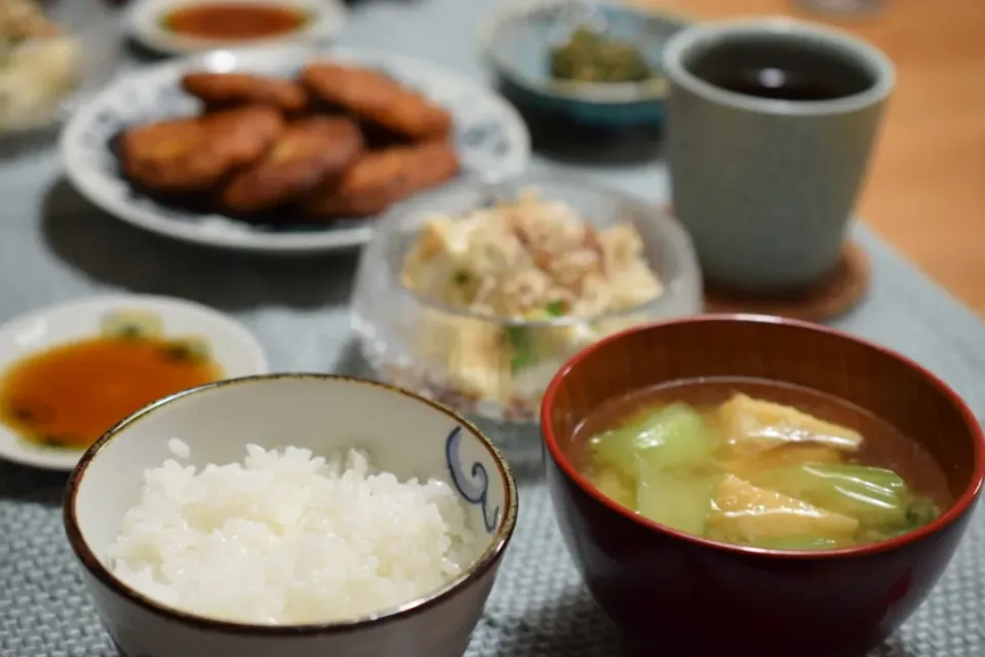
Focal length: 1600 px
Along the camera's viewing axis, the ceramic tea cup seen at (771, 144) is 56.6 centimeters out.
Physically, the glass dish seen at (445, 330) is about 11.2 centimeters in length.
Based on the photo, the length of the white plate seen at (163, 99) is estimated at 19.1 centimeters.
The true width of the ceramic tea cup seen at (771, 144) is 7.4 centimeters.
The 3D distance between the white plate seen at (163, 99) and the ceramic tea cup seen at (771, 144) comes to 27.2 centimeters.
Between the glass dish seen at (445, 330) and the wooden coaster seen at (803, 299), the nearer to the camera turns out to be the glass dish.
